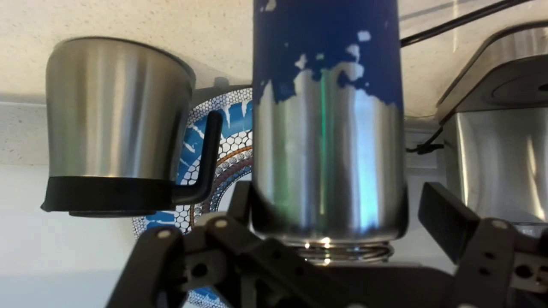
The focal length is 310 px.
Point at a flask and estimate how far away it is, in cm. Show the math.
Pixel: (327, 140)
Edges: (253, 131), (403, 131)
Size in the image = 403 - 253 = 150 px
Physical size ≈ 6.9 cm
Depth = focal length * physical size / size in the image = 310 * 6.9 / 150 = 14.3 cm
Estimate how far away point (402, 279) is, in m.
0.089
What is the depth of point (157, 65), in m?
0.341
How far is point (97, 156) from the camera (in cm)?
30.8
